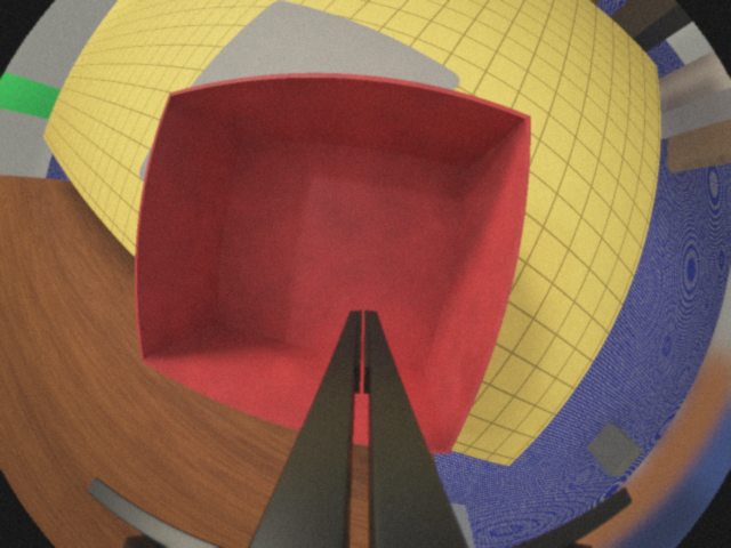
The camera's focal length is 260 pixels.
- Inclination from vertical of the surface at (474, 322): 0 degrees
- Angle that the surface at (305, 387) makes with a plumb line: 0 degrees
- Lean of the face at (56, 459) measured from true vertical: 0 degrees
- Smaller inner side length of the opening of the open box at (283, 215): 25.3 centimeters
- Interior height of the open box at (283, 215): 14.2 centimeters
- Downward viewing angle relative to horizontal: 82 degrees
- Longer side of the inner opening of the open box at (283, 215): 29.1 centimeters
